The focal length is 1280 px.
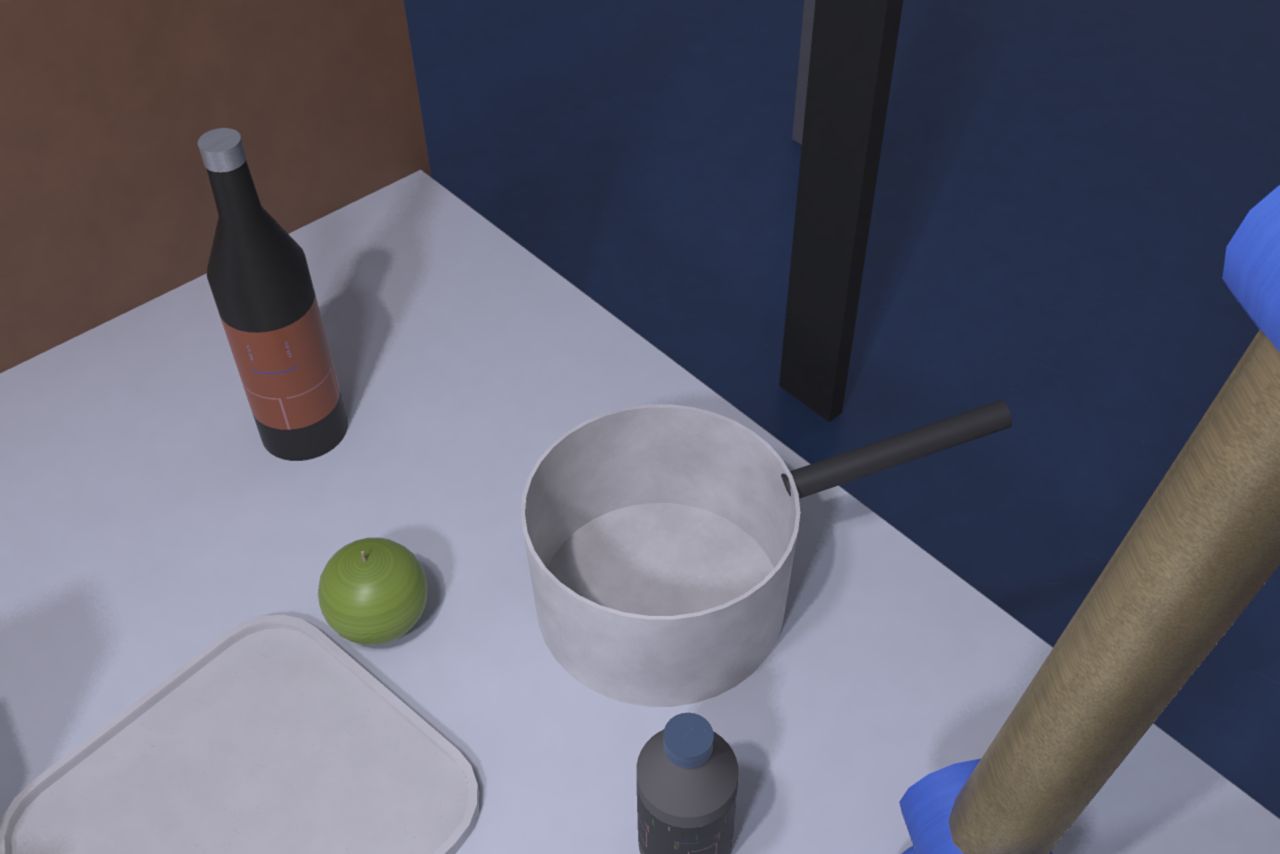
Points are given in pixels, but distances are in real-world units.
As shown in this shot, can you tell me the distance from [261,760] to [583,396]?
0.42m

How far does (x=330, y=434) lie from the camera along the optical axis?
110.3 cm

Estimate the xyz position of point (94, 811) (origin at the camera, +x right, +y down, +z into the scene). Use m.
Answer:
(-0.375, 0.265, 0.882)

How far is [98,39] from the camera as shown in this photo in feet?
3.53

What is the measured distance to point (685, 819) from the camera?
0.78m

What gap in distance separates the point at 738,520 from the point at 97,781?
512 mm

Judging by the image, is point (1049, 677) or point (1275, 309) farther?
point (1049, 677)

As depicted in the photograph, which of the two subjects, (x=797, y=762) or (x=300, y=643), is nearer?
(x=797, y=762)

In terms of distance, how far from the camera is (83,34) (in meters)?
1.06

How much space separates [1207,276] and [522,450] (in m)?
1.98

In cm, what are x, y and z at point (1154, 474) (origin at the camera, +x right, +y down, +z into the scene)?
(90.1, 8.3, 224.3)

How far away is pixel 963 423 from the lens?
93.7 centimetres

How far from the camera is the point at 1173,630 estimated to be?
54.4cm

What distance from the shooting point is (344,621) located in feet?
3.06

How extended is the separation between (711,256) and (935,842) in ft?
6.66

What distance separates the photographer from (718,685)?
36.65 inches
